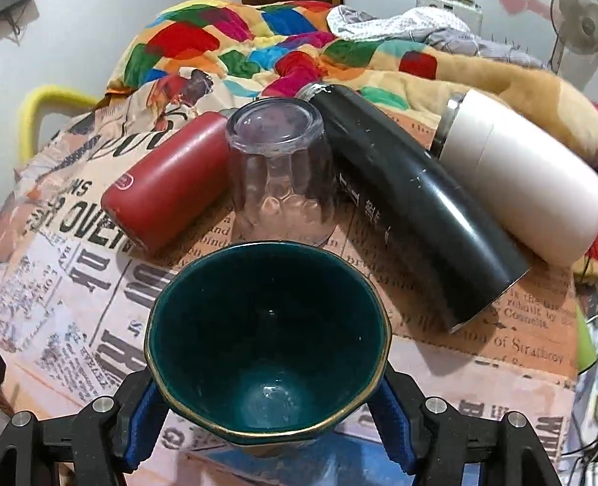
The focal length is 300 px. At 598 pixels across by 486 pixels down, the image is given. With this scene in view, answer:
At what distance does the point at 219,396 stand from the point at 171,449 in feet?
0.230

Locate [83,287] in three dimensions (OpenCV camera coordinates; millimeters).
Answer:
(-174, 33, 198)

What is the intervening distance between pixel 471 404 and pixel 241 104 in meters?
0.489

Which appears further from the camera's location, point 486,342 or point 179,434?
point 486,342

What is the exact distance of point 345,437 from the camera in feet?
0.452

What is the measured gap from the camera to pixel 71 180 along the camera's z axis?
0.293 meters

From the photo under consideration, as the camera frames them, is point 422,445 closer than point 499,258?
Yes

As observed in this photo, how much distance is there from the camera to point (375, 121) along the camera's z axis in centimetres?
18.4

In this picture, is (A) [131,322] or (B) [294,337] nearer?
(B) [294,337]

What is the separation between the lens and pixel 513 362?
15.0 centimetres

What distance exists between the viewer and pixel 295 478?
125mm

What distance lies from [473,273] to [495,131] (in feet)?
0.336

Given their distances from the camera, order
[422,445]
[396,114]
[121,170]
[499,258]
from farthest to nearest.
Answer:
[396,114], [121,170], [499,258], [422,445]

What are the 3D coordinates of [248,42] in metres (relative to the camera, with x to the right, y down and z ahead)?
(-0.114, -0.527, 0.658)

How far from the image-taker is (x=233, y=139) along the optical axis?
15.2cm

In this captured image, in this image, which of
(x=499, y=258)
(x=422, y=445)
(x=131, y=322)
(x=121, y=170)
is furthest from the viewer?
(x=121, y=170)

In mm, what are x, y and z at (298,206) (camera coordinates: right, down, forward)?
(0, -21, 174)

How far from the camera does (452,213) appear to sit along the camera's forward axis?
0.141 metres

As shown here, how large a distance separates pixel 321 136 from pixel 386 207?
2.08 inches

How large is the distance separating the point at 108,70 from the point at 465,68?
61.56 inches

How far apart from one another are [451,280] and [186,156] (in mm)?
176

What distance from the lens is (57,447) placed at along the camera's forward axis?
0.154ft

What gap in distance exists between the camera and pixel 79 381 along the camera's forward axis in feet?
0.505
